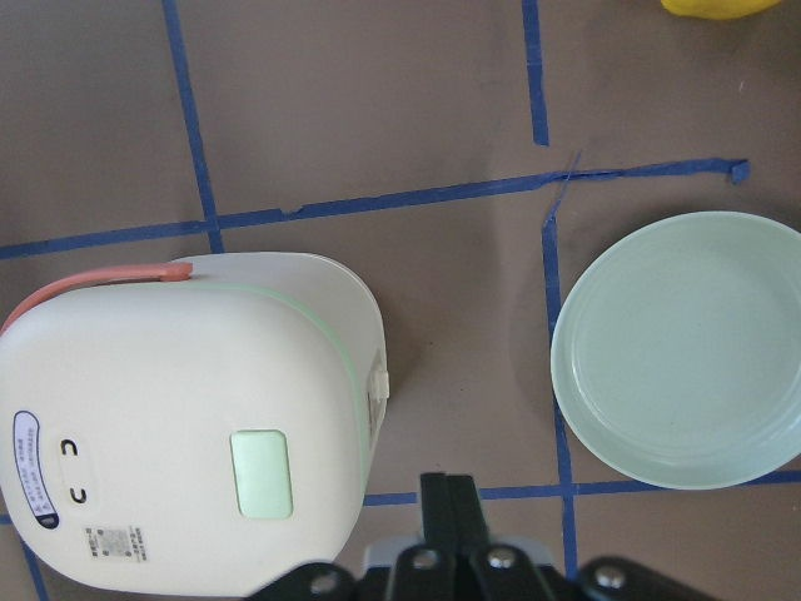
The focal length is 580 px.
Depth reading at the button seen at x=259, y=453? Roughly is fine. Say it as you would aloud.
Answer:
twenty-six centimetres
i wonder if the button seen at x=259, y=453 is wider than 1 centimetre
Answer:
yes
